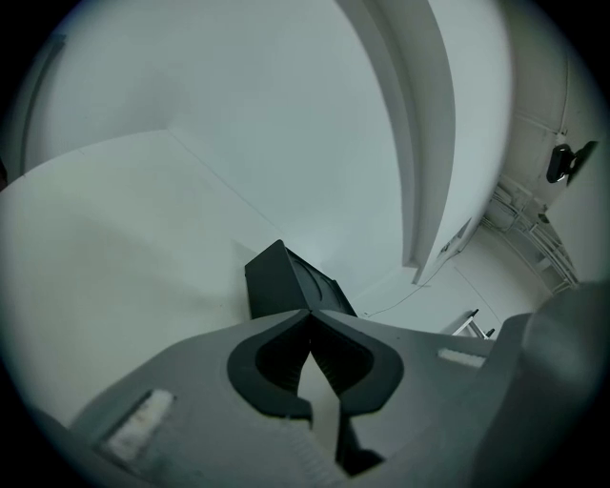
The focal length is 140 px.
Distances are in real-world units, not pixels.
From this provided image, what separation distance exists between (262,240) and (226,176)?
0.641ft

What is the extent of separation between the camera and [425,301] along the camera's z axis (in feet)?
4.308

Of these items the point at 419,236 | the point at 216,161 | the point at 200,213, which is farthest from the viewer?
the point at 419,236

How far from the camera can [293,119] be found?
0.286 meters

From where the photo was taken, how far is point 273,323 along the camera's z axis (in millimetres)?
80

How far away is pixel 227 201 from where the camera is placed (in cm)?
29.9

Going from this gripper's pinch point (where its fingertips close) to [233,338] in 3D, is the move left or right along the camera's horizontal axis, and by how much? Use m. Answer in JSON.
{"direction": "left", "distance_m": 0.045}

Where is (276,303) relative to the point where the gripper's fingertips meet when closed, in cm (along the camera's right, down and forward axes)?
(-4.2, 1.8, 5.3)

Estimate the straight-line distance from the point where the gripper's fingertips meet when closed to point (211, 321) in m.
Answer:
0.108

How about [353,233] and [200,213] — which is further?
[353,233]

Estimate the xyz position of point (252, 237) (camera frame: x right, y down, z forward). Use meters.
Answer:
(-0.116, -0.013, 0.304)

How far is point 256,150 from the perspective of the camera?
0.312 metres

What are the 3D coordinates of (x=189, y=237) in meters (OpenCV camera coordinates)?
(-0.150, -0.008, 0.157)

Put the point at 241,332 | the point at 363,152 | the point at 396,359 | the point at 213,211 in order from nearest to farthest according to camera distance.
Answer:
1. the point at 396,359
2. the point at 241,332
3. the point at 213,211
4. the point at 363,152

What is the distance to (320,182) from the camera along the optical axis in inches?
16.65

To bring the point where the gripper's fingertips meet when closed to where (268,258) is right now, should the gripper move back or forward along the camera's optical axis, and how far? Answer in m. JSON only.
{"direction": "forward", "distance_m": 0.094}

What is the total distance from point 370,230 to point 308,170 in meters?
0.431

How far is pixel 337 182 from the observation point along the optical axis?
440mm

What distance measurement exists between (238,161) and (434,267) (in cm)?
190.1

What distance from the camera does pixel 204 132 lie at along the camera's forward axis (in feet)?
0.792

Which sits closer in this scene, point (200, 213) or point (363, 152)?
point (200, 213)

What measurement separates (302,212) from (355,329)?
0.430 meters

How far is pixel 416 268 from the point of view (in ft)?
3.903

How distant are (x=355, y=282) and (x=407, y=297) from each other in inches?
35.23

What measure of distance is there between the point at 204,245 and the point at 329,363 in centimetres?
19.7

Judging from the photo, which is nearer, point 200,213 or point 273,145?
point 200,213

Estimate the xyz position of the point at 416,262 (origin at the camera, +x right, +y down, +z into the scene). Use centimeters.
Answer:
(104.1, 17.8, 115.5)
